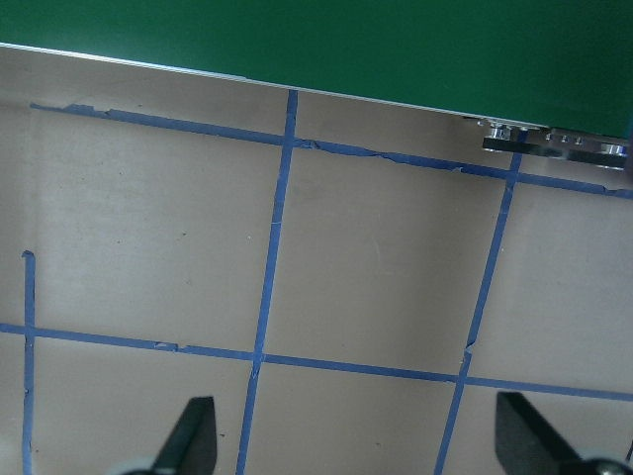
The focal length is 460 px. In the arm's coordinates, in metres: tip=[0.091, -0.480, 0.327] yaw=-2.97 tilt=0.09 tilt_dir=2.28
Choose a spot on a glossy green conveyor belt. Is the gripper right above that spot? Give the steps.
Glossy green conveyor belt: at (537, 61)
Going straight down, the gripper lands at: (315, 239)
Error right in the picture ≈ 0.187 m
Error up in the picture ≈ 0.162 m
Picture right, in the arm's axes = (cos(yaw), sin(yaw)) = (cos(-2.97), sin(-2.97)) = (-0.985, -0.171)
Picture up, in the arm's axes = (-sin(yaw), cos(yaw)) = (0.171, -0.985)
Move = error right * picture right + error up * picture up = 0.187 * (-0.985, -0.171) + 0.162 * (0.171, -0.985) = (-0.156, -0.192) m
Goal = tip + move = (0.091, -0.480) + (-0.156, -0.192) = (-0.065, -0.672) m
Distance to move = sqrt((-0.156)^2 + (-0.192)^2) = 0.247 m
Lined up (within 0.02 m)? 0.247 >= 0.02, so no
